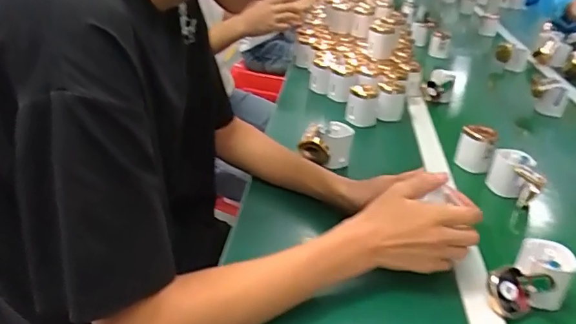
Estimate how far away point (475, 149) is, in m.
0.84
